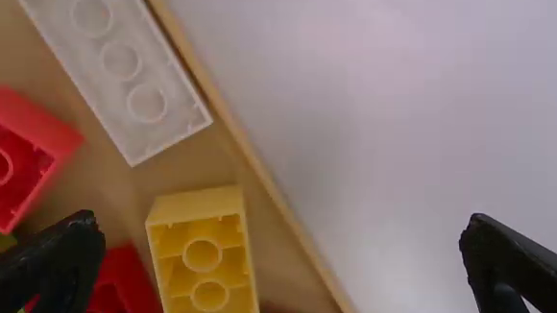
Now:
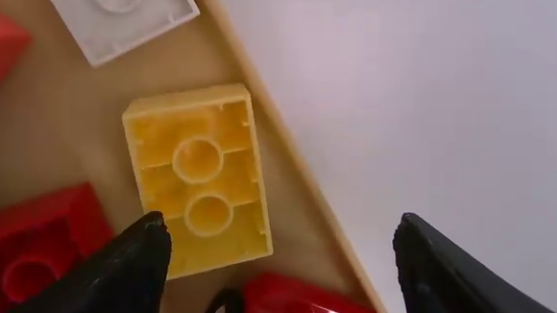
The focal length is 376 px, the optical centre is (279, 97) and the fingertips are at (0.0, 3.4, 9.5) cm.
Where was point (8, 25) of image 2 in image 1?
[68, 142]
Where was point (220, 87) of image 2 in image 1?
[224, 191]
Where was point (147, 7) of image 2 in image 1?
[170, 117]
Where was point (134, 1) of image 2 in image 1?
[161, 114]
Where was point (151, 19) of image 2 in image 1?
[174, 127]
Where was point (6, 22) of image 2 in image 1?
[65, 133]
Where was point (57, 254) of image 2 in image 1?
[107, 306]
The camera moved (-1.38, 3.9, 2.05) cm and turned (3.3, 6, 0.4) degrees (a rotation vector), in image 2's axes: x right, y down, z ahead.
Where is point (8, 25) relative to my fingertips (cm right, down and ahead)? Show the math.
Match in image 1: (68, 142)
Lens distortion: small
With the camera's turn undone = (68, 142) rotated by (-3.3, -6, -0.4) degrees = (11, 170)
Parallax in y = 170 − 25 = 145 px
Pixels from centre = 170 − 97 = 73 px
Depth = (focal length × move down − pixels from centre × move ahead) / parallax = (376 × 3.9 − 73 × 2.05) / 145 = (1466.4 − 149.65) / 145 = 1316.75 / 145 = 9.1 cm
Right of the camera = (x − centre x) × depth / focal length = (8 − 279) × 9.1 / 376 = -6.6 cm
Down from the camera = (y − centre y) × depth / focal length = (25 − 97) × 9.1 / 376 = -1.7 cm
Offset = (right, down, depth) − fingertips = (-6.6, -1.7, 9.1) − (0.0, 3.4, 9.5) = (-6.6, -5.1, -0.4) cm
Would closing now pinch that exact spot? no
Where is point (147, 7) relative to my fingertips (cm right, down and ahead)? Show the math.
Match in image 1: (170, 117)
Lens distortion: small
With the camera's turn undone = (170, 117) rotated by (-3.3, -6, -0.4) degrees = (125, 141)
Parallax in y = 141 − 7 = 134 px
Pixels from centre = 141 − 97 = 44 px
Depth = (focal length × move down − pixels from centre × move ahead) / parallax = (376 × 3.9 − 44 × 2.05) / 134 = (1466.4 − 90.2) / 134 = 1376.2 / 134 = 10.3 cm
Right of the camera = (x − centre x) × depth / focal length = (147 − 279) × 10.3 / 376 = -3.6 cm
Down from the camera = (y − centre y) × depth / focal length = (7 − 97) × 10.3 / 376 = -2.5 cm
Offset = (right, down, depth) − fingertips = (-3.6, -2.5, 10.3) − (0.0, 3.4, 9.5) = (-3.6, -5.9, 0.8) cm
Would closing now pinch that exact spot? no
